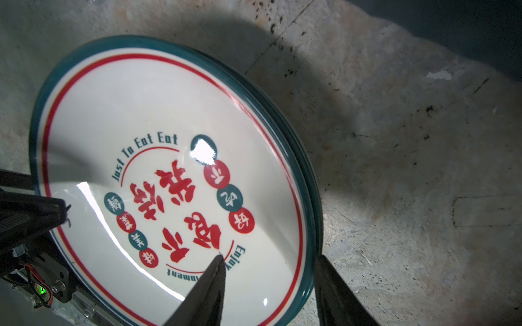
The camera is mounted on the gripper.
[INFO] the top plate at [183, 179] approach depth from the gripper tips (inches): 1.7
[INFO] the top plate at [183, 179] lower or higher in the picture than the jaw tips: higher
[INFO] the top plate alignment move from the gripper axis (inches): left by 2.2, then up by 0.8
